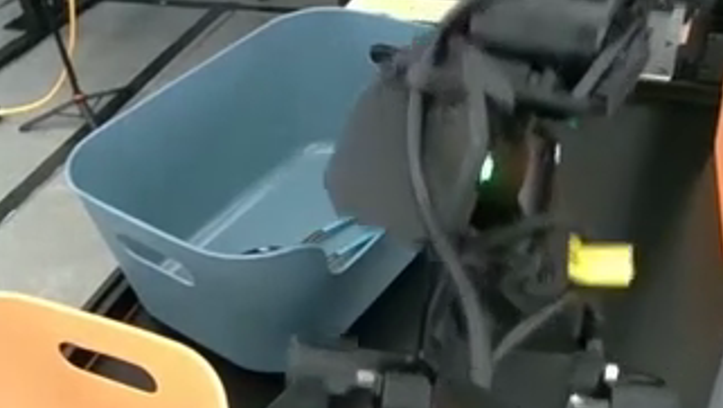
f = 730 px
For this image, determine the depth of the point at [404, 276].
53 cm
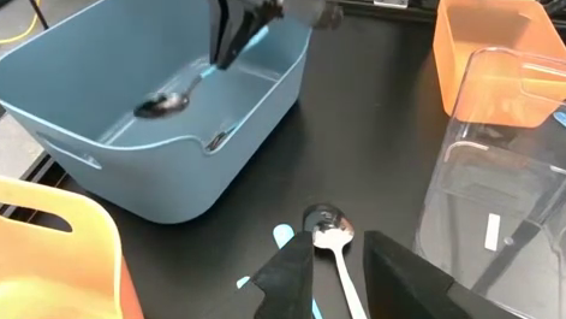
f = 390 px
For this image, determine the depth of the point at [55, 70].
37 cm
